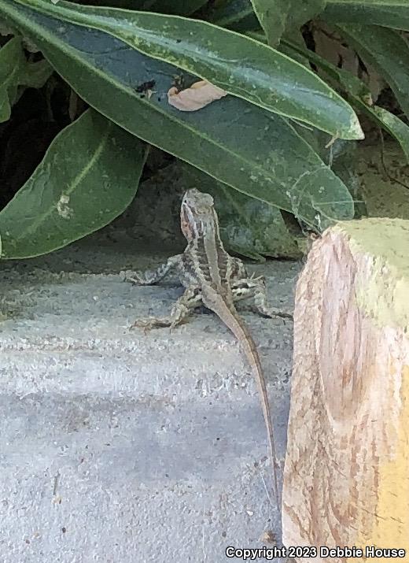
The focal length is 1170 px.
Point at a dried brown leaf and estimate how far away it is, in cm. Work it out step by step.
Position in the image: (194, 96)
Edges: (168, 101), (226, 92)
Size in the image = √((226 - 168)² + (101 - 92)²) = 59 px
Real size ≈ 2.1 cm
Depth = focal length × real size / size in the image = 1170 × 2.1 / 59 = 41.6 cm
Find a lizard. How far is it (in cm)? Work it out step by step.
Position in the image: (215, 290)
Edges: (184, 195), (278, 500)
Size in the image = √((278 - 184)² + (500 - 195)²) = 319 px
Real size ≈ 12.1 cm
Depth = focal length × real size / size in the image = 1170 × 12.1 / 319 = 44.4 cm
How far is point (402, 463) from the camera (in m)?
0.301
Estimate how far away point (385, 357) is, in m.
0.297
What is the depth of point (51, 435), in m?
0.371
